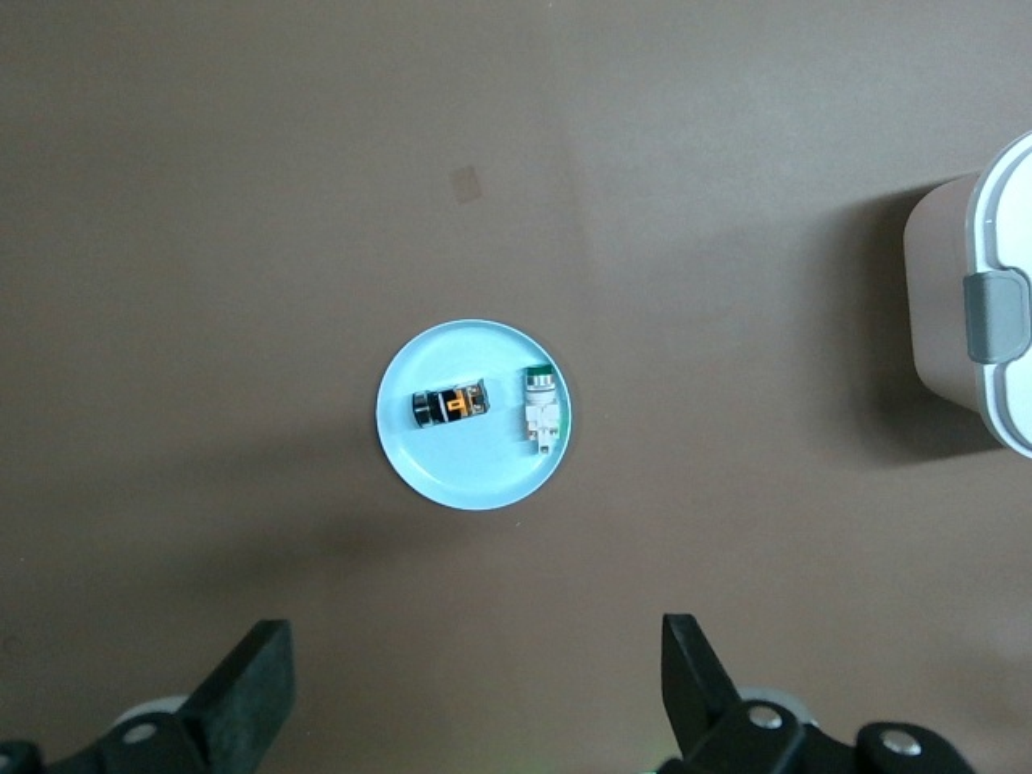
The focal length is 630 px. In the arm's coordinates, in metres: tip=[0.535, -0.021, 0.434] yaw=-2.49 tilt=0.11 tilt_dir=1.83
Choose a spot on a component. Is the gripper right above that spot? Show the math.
Component: pixel (442, 407)
Where the gripper would land: (530, 371)
Gap right in the picture ≈ -0.081 m
Gap up in the picture ≈ -0.029 m
Picture right, in the arm's axes = (cos(yaw), sin(yaw)) = (cos(-2.49), sin(-2.49)) = (-0.795, -0.606)
Picture up, in the arm's axes = (-sin(yaw), cos(yaw)) = (0.606, -0.795)
Move = gap right * picture right + gap up * picture up = -0.081 * (-0.795, -0.606) + (-0.029) * (0.606, -0.795) = (0.047, 0.072) m
Target = tip + move = (0.535, -0.021) + (0.047, 0.072) = (0.582, 0.051) m
Length of the move = sqrt(0.047^2 + 0.072^2) = 0.086 m
Lined up (within 0.02 m)? 0.086 >= 0.02, so no
